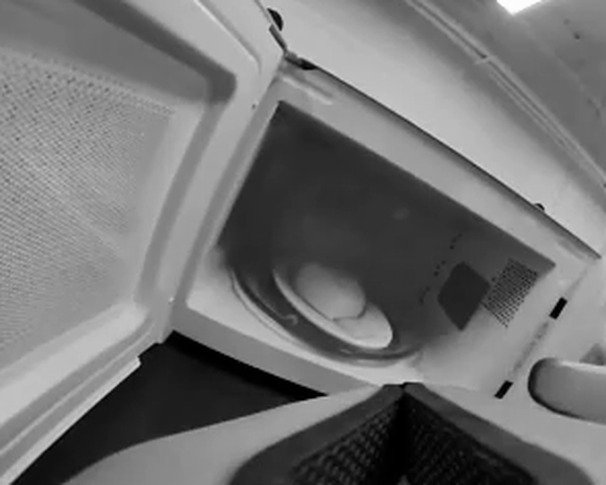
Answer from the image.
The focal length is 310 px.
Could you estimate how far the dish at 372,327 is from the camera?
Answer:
32.8 cm.
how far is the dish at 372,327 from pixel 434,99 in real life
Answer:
357.0 cm.
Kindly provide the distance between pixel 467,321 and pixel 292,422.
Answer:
32.0 cm.
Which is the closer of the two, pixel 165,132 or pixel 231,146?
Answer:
Pixel 165,132.
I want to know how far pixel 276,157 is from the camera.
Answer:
44.5 cm.
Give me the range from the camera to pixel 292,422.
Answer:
8.4 cm.
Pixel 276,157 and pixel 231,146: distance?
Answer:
24.3 cm.
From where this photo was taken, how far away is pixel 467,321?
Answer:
33.2 cm.
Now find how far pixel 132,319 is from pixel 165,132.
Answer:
12.2 cm.
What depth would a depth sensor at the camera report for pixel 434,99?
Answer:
312.6 cm.
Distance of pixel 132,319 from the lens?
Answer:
20.8 cm.
